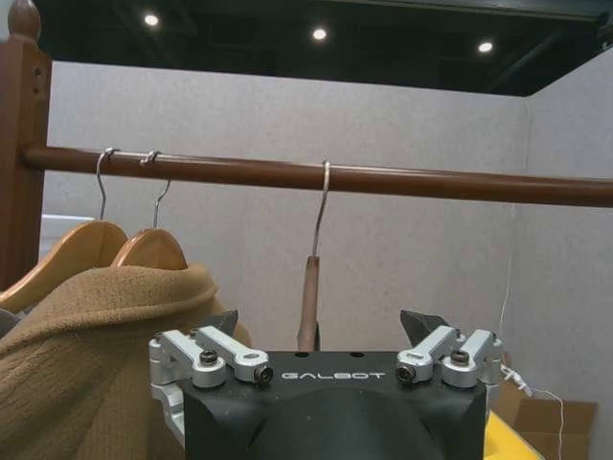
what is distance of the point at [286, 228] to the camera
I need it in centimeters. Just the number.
204

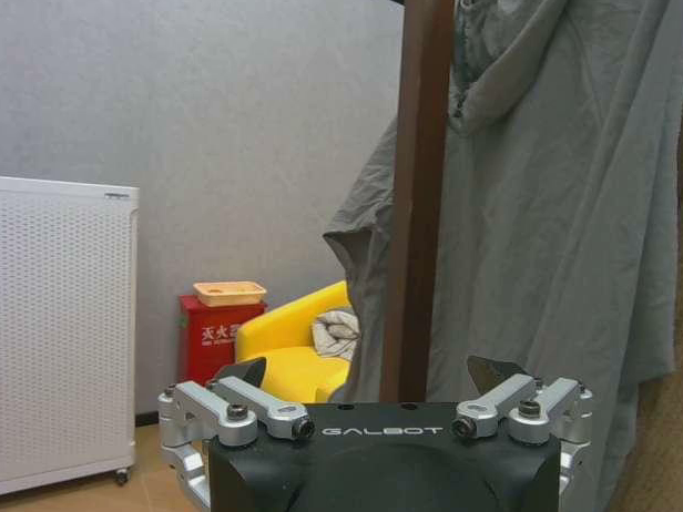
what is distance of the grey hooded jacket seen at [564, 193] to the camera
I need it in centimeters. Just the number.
37

